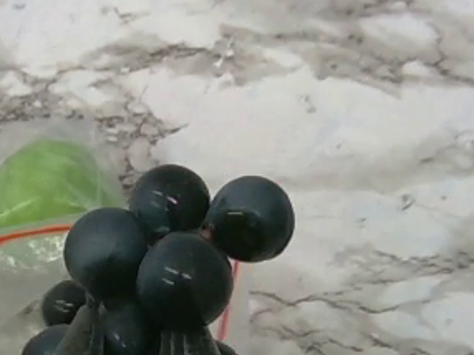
Input: Working up from the photo's lower edge, would the dark glossy round fruit seen at 186,276 be met later than the round lime-green fruit seen at 48,179? Format: JSON
Output: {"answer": "no"}
Input: Seen from the camera, in which direction would pushing the round lime-green fruit seen at 48,179 sideways never bring it nearer to the dark glossy round fruit seen at 186,276: right or left? Format: JSON
Output: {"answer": "left"}
Input: Suppose the frame gets spun around a half turn. Would the round lime-green fruit seen at 48,179 then be to the right or left of the dark glossy round fruit seen at 186,276? Format: JSON
Output: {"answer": "right"}
Input: In a coordinate system for this image where y increases upward, would the round lime-green fruit seen at 48,179 get a lower y value than the dark glossy round fruit seen at 186,276? Format: JSON
Output: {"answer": "no"}
